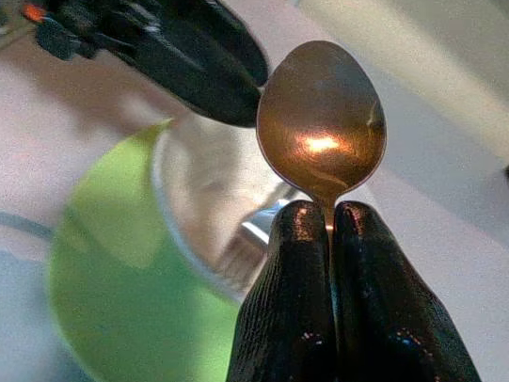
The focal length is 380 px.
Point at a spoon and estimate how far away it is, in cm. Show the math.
Location: (322, 119)
Edge pixels: (289, 183), (385, 135)
Size in pixels = sqrt((385 - 289)^2 + (183 - 135)^2) = 107 px
Actual size: about 3.6 cm
Depth = focal length * actual size / size in pixels = 380 * 3.6 / 107 = 12.8 cm
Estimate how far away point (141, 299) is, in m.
0.200
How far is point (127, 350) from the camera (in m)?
0.180
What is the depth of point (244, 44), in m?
0.195
